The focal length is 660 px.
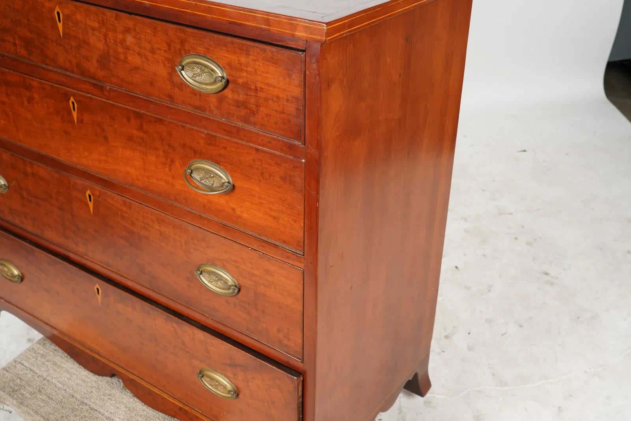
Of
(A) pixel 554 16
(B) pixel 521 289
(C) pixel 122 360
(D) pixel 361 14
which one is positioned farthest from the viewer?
(A) pixel 554 16

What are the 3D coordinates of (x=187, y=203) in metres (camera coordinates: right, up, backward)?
(-0.26, 0.01, -1.34)

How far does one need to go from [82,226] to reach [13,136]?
11.3 inches

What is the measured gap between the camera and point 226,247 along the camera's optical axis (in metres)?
1.33

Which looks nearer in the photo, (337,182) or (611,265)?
(337,182)

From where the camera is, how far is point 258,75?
1.08 meters

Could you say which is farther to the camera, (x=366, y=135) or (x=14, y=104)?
(x=14, y=104)

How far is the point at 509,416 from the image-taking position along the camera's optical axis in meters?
1.84

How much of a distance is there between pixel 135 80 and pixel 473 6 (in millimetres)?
2931

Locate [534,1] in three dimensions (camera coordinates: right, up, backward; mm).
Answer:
(1291, 1234, -3906)

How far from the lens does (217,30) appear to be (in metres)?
1.10

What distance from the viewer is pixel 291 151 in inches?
44.1

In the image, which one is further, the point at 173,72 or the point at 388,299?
the point at 388,299

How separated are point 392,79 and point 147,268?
71 centimetres

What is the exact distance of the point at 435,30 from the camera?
1.29 metres

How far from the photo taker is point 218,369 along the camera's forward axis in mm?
1498

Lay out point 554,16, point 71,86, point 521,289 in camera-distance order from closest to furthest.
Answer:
point 71,86 < point 521,289 < point 554,16

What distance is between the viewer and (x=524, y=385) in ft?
6.41

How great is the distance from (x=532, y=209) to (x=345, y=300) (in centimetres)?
177

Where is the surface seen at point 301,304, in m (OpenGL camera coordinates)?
(-0.03, -0.18, -1.26)

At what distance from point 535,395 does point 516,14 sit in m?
2.67

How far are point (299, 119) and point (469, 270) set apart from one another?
154 centimetres

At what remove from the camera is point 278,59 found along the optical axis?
1052 millimetres
